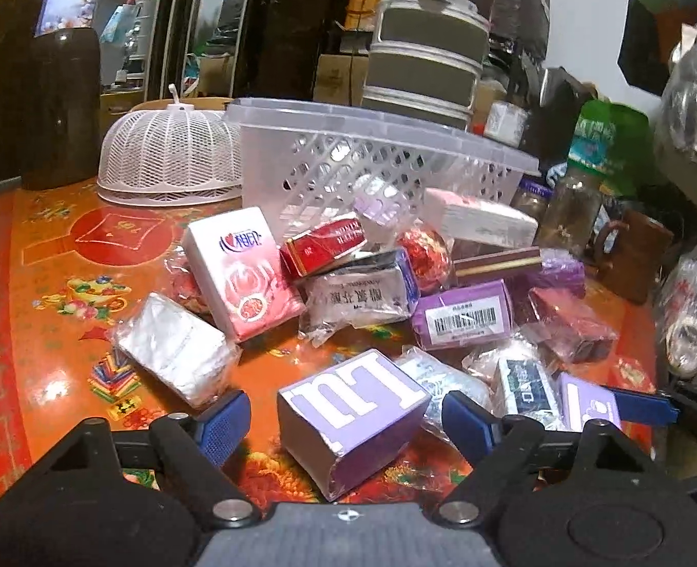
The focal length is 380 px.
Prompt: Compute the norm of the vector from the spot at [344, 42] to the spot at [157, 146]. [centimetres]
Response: ~122.1 cm

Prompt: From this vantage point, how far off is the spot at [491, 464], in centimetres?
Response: ~7.4 cm

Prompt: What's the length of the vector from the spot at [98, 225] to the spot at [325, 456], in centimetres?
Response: ~36.6 cm

